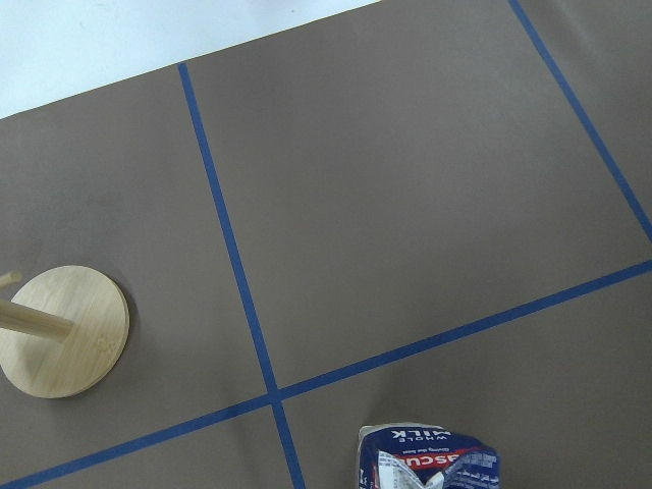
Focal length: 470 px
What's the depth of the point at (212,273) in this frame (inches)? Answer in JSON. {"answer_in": 19.0}
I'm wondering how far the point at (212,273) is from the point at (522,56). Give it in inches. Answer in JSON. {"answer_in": 16.7}
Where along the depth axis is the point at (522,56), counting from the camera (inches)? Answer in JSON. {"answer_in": 21.4}
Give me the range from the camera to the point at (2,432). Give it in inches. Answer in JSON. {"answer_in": 17.5}
